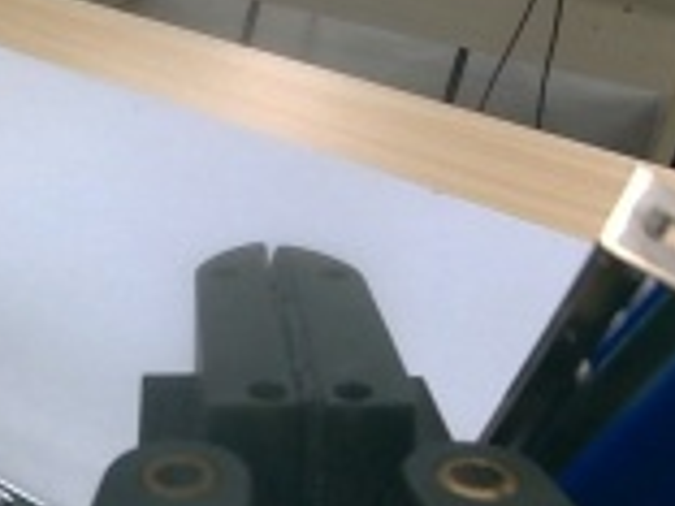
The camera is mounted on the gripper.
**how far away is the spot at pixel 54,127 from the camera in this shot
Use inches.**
That's 12.5 inches.

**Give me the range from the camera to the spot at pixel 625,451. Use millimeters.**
Depth: 77 millimeters.

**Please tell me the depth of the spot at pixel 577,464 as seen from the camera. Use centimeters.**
Maybe 7.7 centimeters.

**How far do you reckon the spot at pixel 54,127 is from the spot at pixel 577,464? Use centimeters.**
Around 27.5 centimeters, point to point.

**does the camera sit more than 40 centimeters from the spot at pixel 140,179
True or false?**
False

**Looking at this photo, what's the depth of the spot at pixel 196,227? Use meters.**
It's roughly 0.280 meters from the lens.

